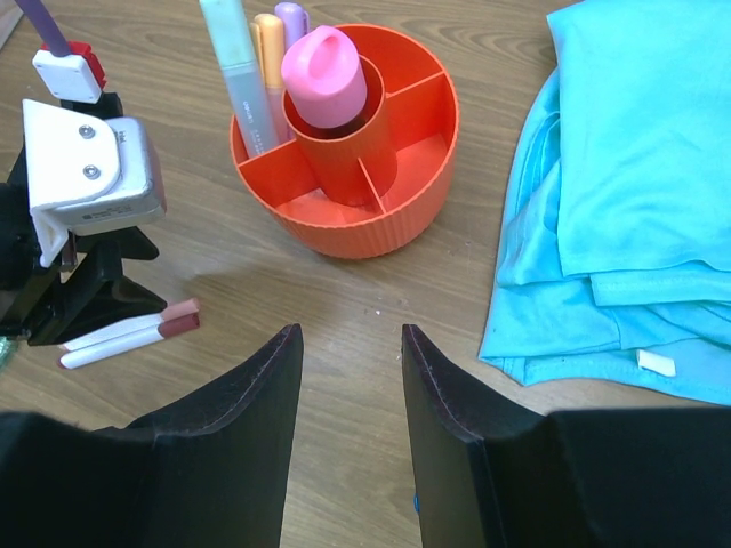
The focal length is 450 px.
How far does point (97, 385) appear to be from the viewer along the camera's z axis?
1.200 ft

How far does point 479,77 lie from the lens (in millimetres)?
389

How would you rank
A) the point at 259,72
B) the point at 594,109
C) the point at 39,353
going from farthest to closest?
1. the point at 39,353
2. the point at 594,109
3. the point at 259,72

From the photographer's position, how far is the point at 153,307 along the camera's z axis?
1.014 ft

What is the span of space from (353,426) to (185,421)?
0.271 metres

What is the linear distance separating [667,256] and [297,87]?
272 mm

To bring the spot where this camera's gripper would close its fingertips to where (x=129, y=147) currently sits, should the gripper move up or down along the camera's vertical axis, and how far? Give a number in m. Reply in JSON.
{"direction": "up", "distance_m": 0.073}

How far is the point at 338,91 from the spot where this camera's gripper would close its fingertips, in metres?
0.141

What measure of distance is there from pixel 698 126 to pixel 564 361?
0.202 m

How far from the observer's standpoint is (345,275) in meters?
0.361

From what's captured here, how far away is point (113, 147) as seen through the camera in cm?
18.1

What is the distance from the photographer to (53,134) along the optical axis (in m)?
0.178

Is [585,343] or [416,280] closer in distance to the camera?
[585,343]

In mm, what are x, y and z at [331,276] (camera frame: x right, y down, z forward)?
(-30, 0, 362)

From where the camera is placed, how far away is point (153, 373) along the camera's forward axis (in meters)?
0.362

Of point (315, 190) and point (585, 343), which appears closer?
point (585, 343)

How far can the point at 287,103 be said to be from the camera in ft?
0.872

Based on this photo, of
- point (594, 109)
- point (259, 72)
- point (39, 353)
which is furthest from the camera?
point (39, 353)

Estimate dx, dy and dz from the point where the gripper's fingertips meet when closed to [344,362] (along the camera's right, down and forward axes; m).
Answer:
(-0.012, 0.046, 0.194)

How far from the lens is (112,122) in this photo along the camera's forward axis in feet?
0.621

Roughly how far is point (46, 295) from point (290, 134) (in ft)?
0.592

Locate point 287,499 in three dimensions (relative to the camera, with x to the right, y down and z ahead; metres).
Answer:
(-0.059, 0.162, 0.324)

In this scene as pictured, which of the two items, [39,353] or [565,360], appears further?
[39,353]

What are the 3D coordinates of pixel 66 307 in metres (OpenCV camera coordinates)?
(-0.163, 0.017, 0.240)

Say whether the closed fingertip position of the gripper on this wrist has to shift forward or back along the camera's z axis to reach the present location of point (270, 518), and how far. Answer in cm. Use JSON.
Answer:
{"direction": "back", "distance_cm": 4.8}

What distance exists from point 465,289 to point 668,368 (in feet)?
0.477

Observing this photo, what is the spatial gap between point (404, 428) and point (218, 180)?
0.864 ft
